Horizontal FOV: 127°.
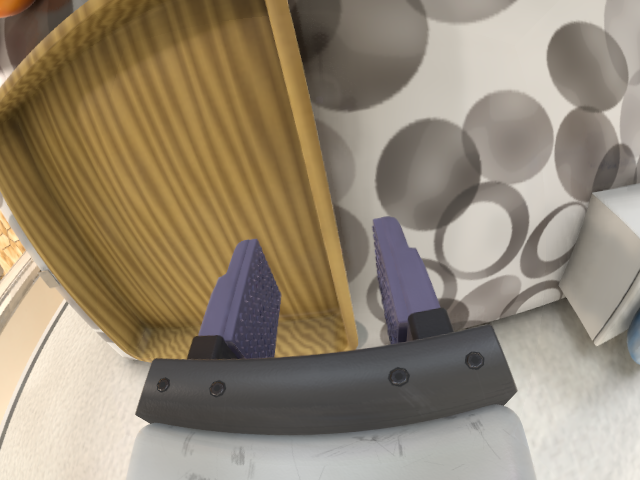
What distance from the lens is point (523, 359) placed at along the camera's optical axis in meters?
0.264

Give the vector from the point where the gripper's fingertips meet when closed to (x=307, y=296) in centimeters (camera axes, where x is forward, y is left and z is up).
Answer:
(13.4, 1.3, -4.3)

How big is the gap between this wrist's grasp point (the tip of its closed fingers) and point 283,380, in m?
0.074

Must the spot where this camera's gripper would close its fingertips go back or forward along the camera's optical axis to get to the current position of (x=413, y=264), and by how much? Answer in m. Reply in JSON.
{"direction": "back", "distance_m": 0.041}

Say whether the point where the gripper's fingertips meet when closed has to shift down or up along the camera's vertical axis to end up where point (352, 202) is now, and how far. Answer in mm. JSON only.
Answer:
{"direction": "up", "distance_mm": 37}

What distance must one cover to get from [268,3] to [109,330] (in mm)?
326

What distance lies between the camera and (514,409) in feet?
0.735

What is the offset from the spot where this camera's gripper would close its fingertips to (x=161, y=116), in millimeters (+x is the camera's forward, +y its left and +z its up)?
(30, 107, 92)

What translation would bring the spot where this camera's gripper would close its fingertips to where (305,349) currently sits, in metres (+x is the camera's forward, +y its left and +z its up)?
(0.124, 0.014, -0.092)

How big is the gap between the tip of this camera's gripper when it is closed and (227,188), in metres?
0.104

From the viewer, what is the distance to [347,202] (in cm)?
20.9

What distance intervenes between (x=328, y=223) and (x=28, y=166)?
0.277m

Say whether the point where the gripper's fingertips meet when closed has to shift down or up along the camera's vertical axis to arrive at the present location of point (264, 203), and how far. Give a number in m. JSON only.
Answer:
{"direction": "up", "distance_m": 0.036}

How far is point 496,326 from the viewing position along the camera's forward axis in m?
0.312

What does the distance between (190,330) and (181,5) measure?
309 mm

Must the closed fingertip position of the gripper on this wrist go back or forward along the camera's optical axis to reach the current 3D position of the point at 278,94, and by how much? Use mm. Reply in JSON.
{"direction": "forward", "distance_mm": 26}

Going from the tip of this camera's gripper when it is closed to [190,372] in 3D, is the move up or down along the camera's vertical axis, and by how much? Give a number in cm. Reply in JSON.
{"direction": "down", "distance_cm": 2.6}

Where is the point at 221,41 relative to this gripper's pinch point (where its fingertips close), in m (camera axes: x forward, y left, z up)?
(0.004, 0.059, 0.126)

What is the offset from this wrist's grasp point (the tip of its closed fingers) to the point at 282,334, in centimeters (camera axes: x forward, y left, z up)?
(14.2, 3.8, -8.4)

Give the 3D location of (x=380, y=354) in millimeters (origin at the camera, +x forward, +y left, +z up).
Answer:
(62, -14, -26)
